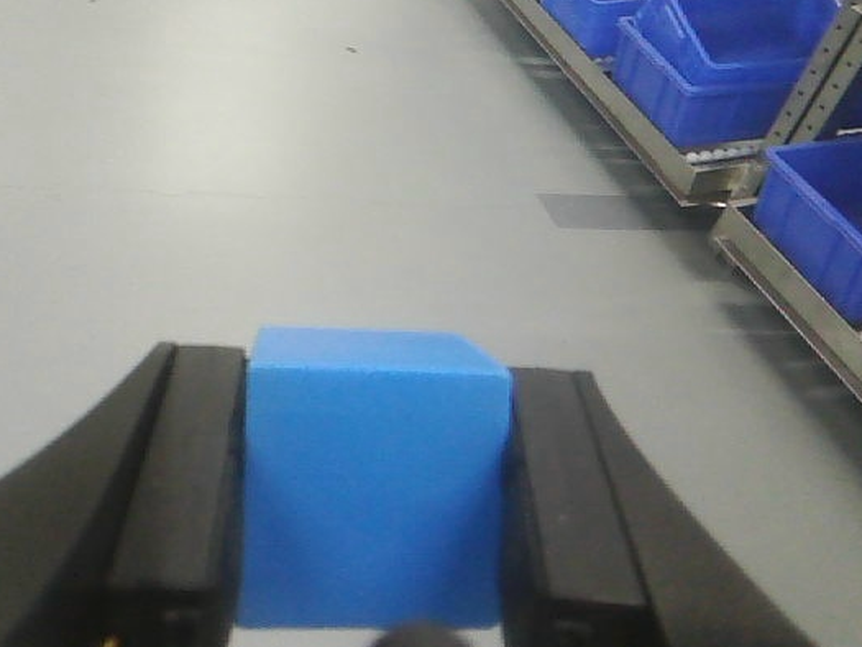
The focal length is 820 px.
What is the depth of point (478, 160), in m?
2.015
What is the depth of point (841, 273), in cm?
142.9
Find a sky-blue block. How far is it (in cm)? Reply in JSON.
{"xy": [378, 432], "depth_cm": 10.8}
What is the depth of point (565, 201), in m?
1.950
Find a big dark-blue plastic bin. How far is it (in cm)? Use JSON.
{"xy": [852, 232], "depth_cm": 139.8}
